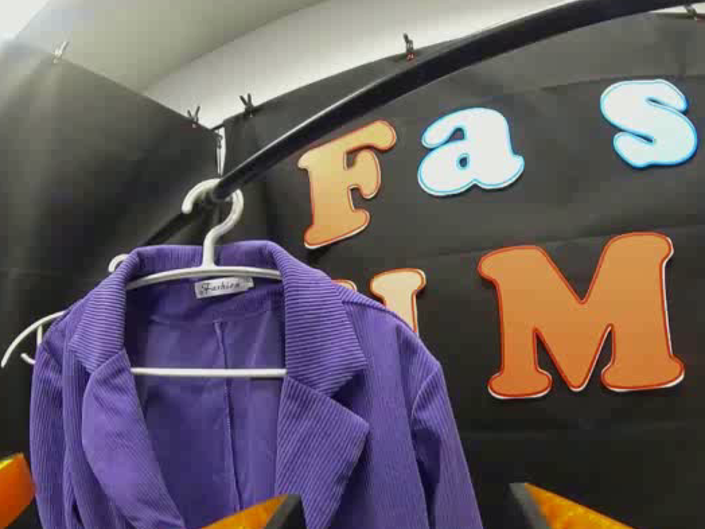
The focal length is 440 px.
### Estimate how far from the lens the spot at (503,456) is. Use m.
0.723 meters.

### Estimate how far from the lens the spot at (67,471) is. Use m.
0.332 meters.

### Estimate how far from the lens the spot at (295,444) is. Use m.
0.317 meters.

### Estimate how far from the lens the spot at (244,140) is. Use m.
1.498 meters.

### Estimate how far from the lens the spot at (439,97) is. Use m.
1.050 meters.

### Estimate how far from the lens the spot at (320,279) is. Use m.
0.380 meters.

